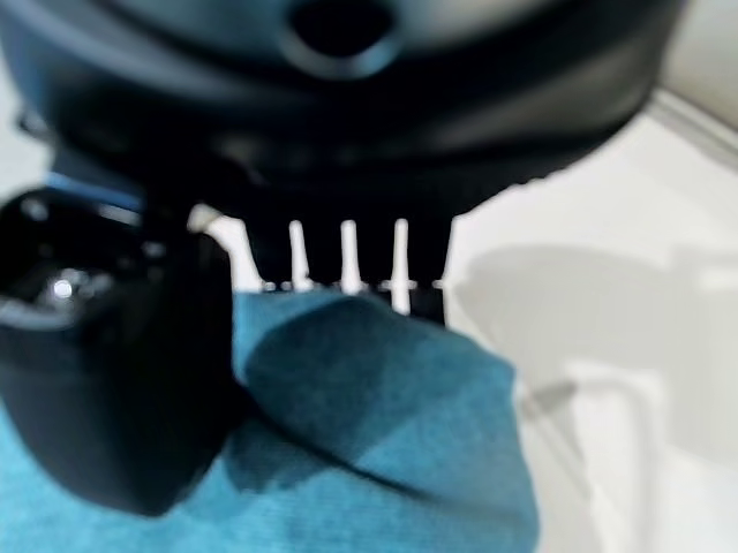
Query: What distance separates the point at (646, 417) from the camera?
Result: 0.182 meters
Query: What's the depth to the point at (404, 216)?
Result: 0.090 meters
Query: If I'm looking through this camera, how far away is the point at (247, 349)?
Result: 0.083 meters
